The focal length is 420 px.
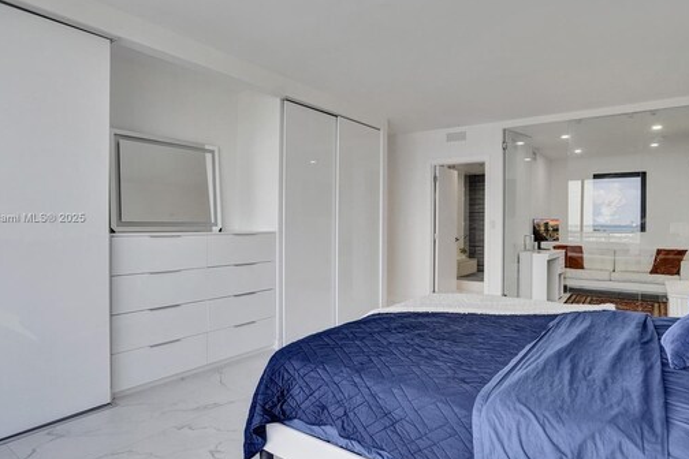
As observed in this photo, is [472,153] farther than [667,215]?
Yes

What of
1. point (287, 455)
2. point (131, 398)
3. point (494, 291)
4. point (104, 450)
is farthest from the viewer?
point (494, 291)

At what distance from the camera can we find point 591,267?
5.03m

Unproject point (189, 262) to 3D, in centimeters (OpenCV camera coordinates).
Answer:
(-123, 26, 335)

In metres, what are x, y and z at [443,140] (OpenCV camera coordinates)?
(1.44, -1.30, 6.06)

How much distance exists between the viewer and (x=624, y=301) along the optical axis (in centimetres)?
497

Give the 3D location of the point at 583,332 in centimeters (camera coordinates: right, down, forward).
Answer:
(114, 49, 203)

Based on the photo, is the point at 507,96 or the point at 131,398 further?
the point at 507,96

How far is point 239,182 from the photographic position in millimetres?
4336

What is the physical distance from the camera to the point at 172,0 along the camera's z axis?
8.54ft

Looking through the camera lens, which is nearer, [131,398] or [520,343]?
[520,343]

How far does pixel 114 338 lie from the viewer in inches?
115

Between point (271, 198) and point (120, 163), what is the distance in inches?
51.0

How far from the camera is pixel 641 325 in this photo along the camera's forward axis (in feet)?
7.19

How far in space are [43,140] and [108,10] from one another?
3.09 ft

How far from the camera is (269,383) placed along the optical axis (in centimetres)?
195

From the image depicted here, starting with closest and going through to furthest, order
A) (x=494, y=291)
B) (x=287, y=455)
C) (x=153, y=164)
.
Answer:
1. (x=287, y=455)
2. (x=153, y=164)
3. (x=494, y=291)

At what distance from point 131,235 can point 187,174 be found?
1047 mm

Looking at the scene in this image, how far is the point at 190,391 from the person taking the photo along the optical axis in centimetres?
309

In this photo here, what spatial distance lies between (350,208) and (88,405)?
3065mm

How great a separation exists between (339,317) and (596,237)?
3130 mm

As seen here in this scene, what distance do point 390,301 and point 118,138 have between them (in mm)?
4404

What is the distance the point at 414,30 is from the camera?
294 centimetres
